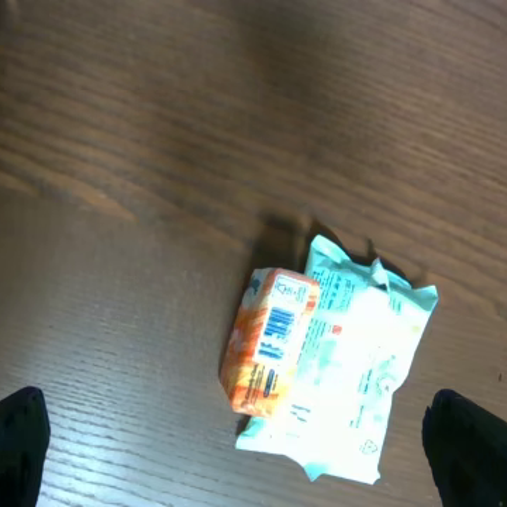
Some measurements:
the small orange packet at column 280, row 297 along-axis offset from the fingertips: 12.7 centimeters
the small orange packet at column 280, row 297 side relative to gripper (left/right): right
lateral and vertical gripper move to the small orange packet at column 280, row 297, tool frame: 2.5 centimeters to the right and 4.9 centimeters down
